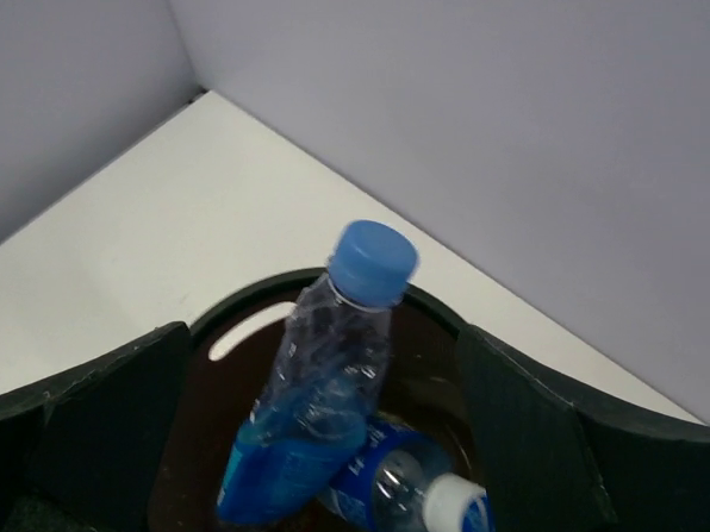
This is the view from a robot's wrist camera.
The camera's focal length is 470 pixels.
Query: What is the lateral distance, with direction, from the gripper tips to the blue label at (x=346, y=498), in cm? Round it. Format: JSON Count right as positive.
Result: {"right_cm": 1}
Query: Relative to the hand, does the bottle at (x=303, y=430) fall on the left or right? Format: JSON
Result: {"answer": "left"}
